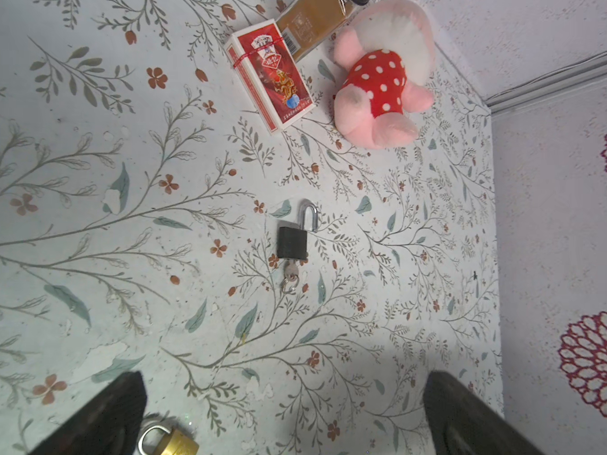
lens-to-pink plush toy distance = 34.5 cm.
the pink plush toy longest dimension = 16.7 cm.
